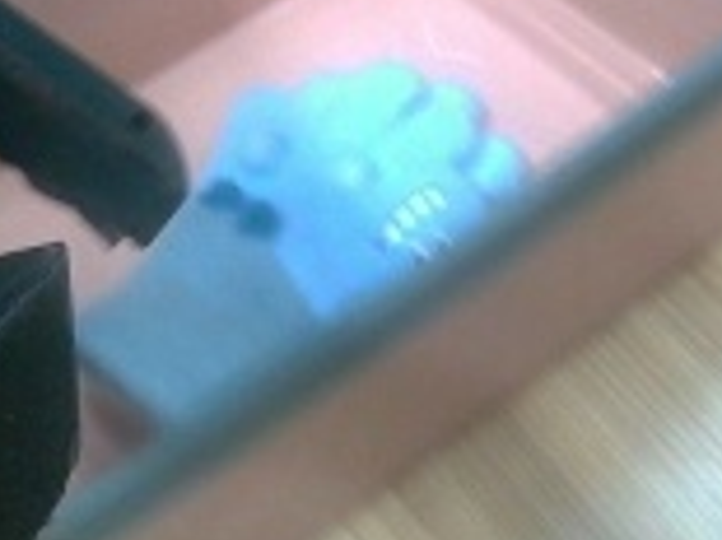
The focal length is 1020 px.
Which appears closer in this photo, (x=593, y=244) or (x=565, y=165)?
(x=565, y=165)

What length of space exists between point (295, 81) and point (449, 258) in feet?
0.56

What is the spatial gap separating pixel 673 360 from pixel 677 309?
0.051ft

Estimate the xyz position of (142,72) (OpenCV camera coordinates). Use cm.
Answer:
(-7.5, -6.8, 34.9)

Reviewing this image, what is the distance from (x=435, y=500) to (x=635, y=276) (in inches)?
2.96

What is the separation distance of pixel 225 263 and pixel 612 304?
0.10m

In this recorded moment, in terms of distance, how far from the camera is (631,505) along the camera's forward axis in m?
0.24

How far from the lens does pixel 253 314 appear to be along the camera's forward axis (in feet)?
0.86

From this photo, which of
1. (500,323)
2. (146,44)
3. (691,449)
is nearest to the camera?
(500,323)

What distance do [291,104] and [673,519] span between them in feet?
0.51

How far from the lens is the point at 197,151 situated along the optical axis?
332 mm

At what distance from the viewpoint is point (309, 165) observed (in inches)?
11.27

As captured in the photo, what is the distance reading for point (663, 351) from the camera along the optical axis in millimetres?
261

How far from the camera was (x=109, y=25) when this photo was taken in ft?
1.08

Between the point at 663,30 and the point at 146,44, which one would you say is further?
the point at 146,44

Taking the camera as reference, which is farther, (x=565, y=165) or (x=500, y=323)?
(x=500, y=323)

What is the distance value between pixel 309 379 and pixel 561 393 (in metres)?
0.10

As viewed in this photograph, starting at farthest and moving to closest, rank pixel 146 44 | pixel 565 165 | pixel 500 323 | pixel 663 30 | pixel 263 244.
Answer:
pixel 146 44, pixel 663 30, pixel 263 244, pixel 500 323, pixel 565 165

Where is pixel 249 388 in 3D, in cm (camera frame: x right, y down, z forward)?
(-1.9, 2.1, 17.6)

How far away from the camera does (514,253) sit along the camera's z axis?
0.638ft

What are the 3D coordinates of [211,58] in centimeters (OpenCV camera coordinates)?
(-5.2, -7.4, 35.4)

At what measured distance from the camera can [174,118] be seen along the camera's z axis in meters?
0.34

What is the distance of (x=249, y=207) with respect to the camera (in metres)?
0.28
